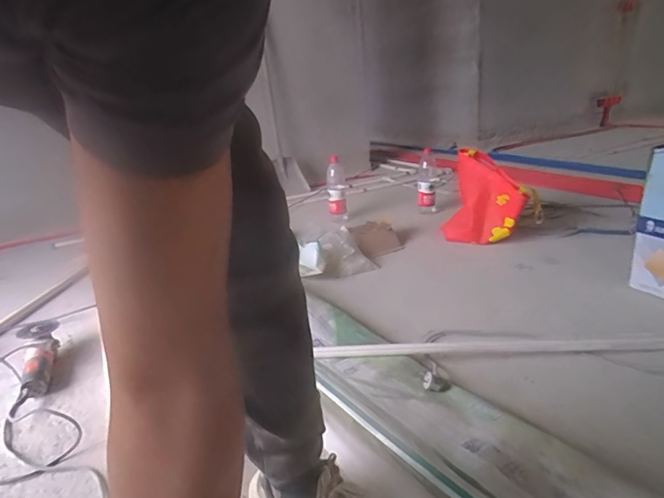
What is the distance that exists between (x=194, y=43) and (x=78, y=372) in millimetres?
1193

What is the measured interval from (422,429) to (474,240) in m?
1.121

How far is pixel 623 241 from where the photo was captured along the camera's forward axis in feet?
5.199

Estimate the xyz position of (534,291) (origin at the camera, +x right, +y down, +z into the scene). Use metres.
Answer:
(0.671, 0.139, 1.483)

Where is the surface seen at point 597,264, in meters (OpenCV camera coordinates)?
(0.888, 0.051, 1.498)

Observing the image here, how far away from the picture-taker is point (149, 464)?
11.32 inches

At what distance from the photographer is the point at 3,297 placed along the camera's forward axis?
7.893ft

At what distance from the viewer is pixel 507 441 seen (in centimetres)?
74.3

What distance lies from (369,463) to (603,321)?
0.902 meters

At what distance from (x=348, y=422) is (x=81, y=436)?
53.4cm

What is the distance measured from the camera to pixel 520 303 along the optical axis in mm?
1428

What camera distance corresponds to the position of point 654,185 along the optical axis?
121.1cm

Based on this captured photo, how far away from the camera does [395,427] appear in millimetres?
788

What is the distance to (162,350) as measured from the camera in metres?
0.276

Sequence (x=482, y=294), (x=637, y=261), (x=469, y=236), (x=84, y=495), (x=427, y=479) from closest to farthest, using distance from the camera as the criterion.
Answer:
1. (x=427, y=479)
2. (x=84, y=495)
3. (x=637, y=261)
4. (x=482, y=294)
5. (x=469, y=236)

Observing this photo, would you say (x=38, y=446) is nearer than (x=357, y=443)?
No

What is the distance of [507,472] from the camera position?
692mm

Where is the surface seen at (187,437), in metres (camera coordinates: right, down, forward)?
(-0.093, 0.121, 0.288)

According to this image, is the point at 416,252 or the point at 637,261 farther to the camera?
the point at 416,252

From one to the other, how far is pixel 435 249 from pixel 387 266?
0.763 ft

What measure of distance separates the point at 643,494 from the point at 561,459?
0.344ft

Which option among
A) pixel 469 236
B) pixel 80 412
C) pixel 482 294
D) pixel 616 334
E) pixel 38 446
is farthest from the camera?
pixel 469 236

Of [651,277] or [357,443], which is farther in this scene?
[651,277]
